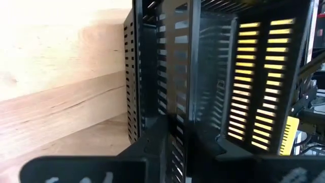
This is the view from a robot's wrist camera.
> At what distance from the camera does the point at (163, 10) appear? No need to be exact. Answer in a sentence.
The point at (163, 10) sits about 10 cm away.
> What depth would a depth sensor at the camera report for the point at (65, 137)? No need to be exact. Tell me briefly.
About 15 cm.
> I'd like the distance from the camera to the point at (249, 19). No need to be exact. Answer in a sentence.
That's 16 cm.
> The point at (248, 20) and the point at (183, 84): which of them is farther from the lens? Tell me briefly.
The point at (248, 20), I'd say.
> Compute the depth of the point at (22, 139) in camera coordinates. No need to be exact. Tell me briefly.
Looks like 13 cm.
> Guess how far the point at (164, 103) is from the lens. No need to be exact. Tell me briefly.
Looks like 11 cm.
> The point at (65, 137) and the point at (249, 19): distance? No need to be exact. Answer in a sentence.
I get 21 cm.
